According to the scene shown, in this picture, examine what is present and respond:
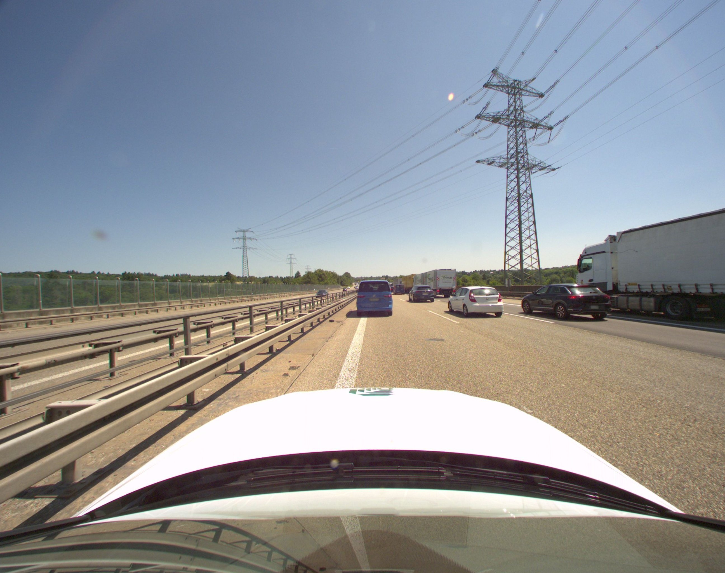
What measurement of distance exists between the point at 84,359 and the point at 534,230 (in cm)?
8598

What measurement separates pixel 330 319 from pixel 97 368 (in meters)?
6.95

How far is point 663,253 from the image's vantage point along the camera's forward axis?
36.8ft

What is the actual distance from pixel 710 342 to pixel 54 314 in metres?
34.4

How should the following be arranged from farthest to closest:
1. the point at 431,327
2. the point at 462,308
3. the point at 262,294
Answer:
1. the point at 262,294
2. the point at 462,308
3. the point at 431,327

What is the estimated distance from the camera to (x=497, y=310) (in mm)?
12489

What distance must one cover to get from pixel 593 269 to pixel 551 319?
6177 mm

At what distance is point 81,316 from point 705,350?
108 feet

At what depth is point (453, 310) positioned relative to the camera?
15636mm

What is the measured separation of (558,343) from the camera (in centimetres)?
693

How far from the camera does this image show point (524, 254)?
70517mm

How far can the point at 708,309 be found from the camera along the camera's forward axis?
32.2 ft

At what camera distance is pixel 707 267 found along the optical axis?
9805mm

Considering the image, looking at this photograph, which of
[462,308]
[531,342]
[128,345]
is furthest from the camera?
[462,308]

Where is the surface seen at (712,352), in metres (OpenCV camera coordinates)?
(7.32, 1.41, 5.76)

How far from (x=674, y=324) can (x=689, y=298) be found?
175 centimetres

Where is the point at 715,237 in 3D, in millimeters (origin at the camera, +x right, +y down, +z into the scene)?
(12269, -1665, 9556)

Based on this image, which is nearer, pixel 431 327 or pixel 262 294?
pixel 431 327

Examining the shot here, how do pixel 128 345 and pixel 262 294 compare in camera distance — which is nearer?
pixel 128 345

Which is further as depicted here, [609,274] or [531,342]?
[609,274]

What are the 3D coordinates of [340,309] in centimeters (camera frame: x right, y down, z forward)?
(-180, 159, 1785)

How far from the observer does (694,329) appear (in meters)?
8.67

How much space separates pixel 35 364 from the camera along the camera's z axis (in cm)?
347
